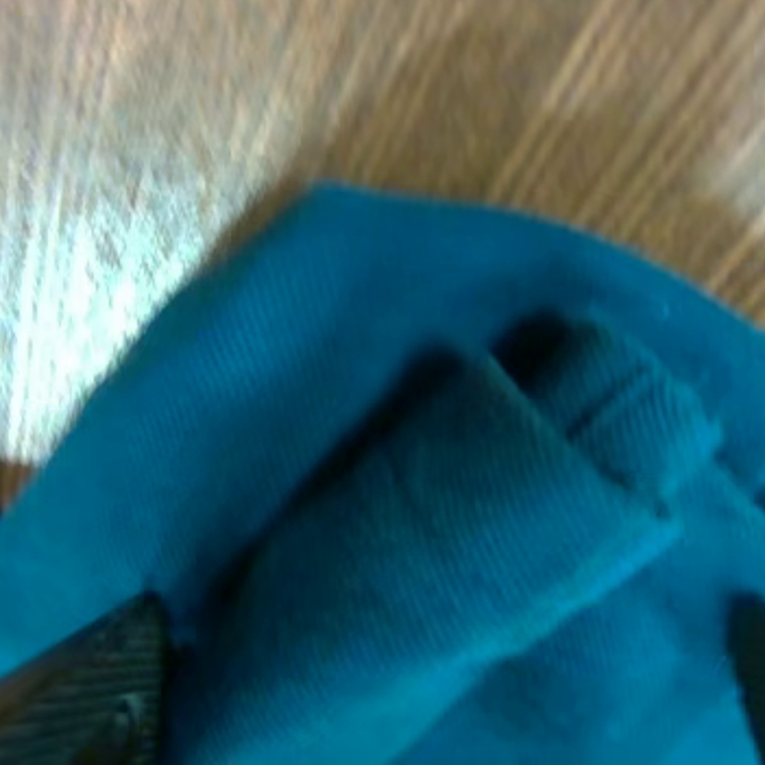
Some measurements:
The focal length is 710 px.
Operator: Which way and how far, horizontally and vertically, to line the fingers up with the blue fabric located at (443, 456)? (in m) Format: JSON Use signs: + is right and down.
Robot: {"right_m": -0.003, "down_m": -0.030}
